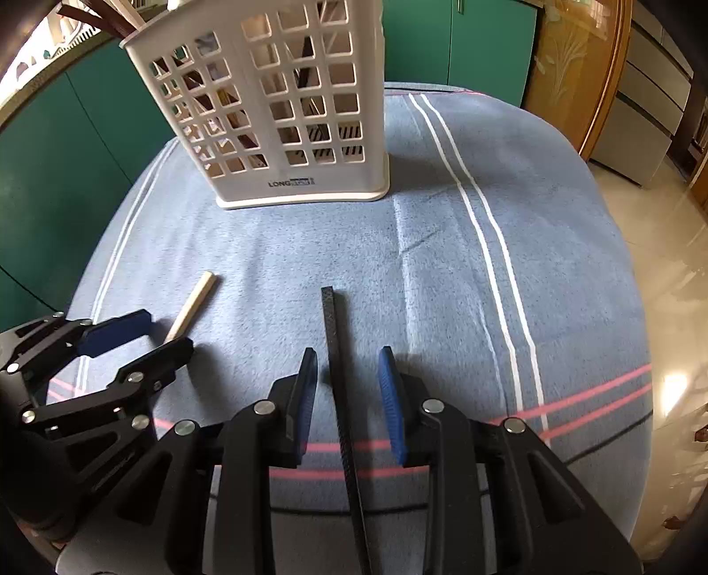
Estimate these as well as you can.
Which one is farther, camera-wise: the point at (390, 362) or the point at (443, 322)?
the point at (443, 322)
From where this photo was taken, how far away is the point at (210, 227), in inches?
7.5 inches
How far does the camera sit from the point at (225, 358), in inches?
5.5 inches
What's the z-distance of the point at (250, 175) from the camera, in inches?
6.7 inches
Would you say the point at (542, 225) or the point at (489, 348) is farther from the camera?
the point at (542, 225)
